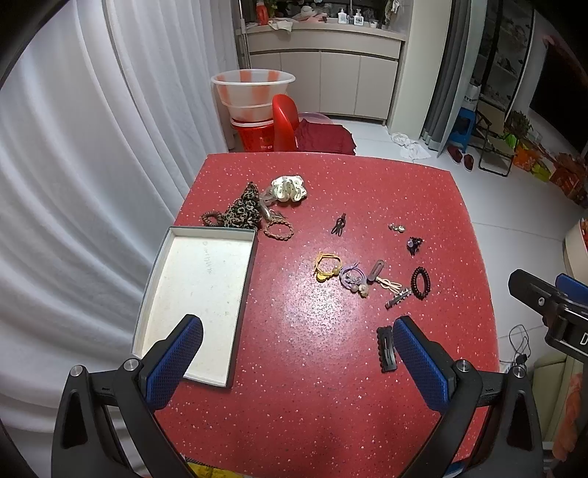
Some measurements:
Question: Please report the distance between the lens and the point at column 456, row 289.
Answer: approx. 0.385 metres

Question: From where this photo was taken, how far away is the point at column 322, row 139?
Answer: approx. 1.038 metres

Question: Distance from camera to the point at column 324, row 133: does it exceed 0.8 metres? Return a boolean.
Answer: true

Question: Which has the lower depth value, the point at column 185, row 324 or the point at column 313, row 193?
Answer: the point at column 185, row 324

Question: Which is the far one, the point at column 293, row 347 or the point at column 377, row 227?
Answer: the point at column 377, row 227

